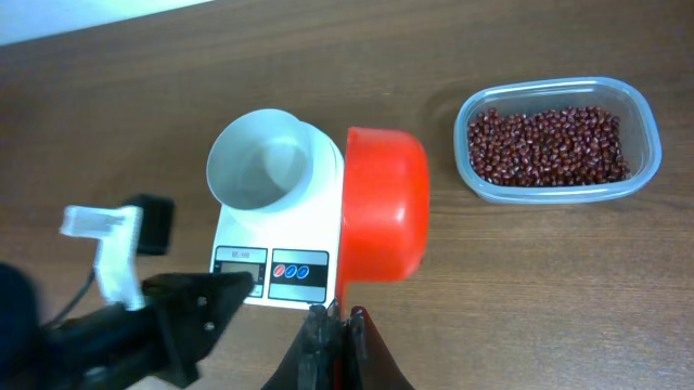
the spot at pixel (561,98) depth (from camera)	34.0 cm
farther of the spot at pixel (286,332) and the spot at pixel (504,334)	The spot at pixel (286,332)
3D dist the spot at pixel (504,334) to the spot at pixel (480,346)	2.5 cm
